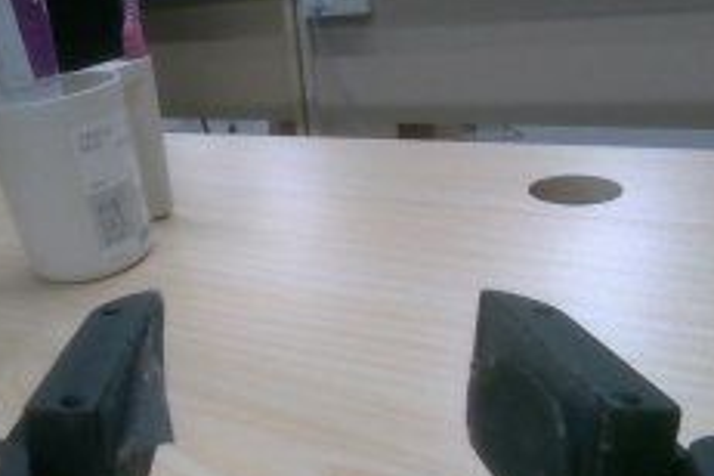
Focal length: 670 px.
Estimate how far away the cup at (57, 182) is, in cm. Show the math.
Actual size: about 6.9 cm
Edge pixels: (4, 194), (137, 164)
Size in the image = sqrt((137 - 4)^2 + (194 - 164)^2) = 136 px
Distance = focal length * actual size / size in the image = 670 * 6.9 / 136 = 34.0 cm
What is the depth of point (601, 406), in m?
0.071
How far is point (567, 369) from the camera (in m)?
0.078
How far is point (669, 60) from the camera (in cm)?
134.5
